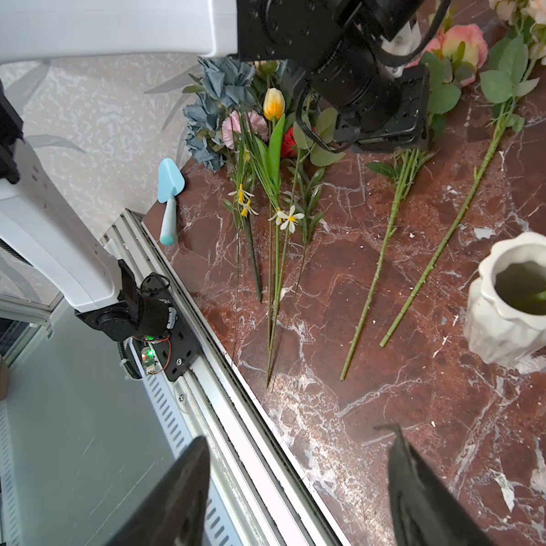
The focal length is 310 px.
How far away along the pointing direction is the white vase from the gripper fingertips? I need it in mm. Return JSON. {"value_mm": 93}
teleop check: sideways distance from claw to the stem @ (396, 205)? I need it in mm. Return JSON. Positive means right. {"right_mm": 125}
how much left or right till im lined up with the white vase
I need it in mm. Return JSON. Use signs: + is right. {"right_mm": 128}
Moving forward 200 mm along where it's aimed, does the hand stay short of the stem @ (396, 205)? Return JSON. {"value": true}
